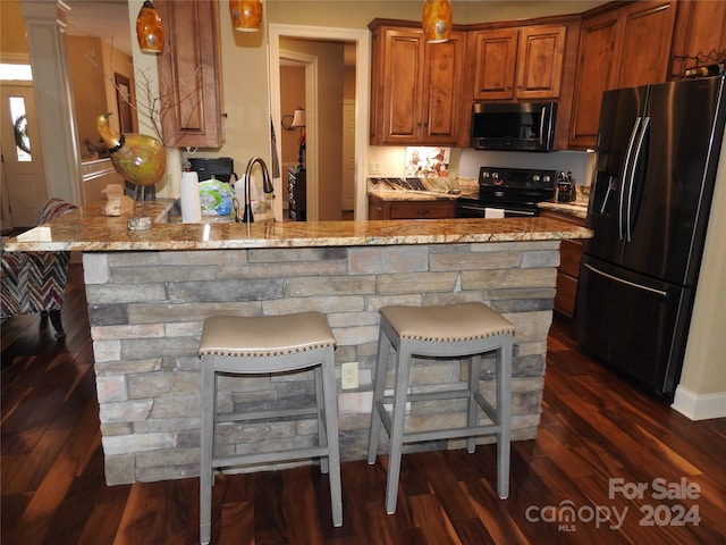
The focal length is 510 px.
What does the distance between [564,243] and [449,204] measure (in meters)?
1.14

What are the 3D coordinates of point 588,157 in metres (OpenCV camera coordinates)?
(1.88, -0.96, 4.23)

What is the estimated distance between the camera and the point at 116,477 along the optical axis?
2.04 m

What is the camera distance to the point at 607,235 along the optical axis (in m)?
3.14

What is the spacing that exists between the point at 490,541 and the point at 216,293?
4.43ft

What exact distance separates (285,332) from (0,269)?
2.44 m

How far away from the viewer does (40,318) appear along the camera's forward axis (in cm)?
392

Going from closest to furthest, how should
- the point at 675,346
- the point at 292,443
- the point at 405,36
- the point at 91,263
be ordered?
the point at 91,263, the point at 292,443, the point at 675,346, the point at 405,36

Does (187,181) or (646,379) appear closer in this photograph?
(187,181)

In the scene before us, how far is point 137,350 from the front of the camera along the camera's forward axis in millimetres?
1937

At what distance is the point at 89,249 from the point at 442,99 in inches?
144

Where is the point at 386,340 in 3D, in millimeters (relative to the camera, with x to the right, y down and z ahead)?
(94, 272, 2037)

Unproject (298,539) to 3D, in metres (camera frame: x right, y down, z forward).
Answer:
(-0.23, 0.95, 1.79)

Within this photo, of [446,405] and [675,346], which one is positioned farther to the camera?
[675,346]

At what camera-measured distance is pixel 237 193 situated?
288 centimetres

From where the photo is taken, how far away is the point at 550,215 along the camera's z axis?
3990mm

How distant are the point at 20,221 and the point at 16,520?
21.2 feet

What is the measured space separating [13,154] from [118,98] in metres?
2.41

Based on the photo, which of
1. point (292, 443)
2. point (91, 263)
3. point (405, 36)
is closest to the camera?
point (91, 263)

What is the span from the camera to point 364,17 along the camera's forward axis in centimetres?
455

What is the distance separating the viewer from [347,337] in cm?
211

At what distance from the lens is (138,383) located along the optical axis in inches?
77.2

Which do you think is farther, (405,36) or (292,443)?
(405,36)
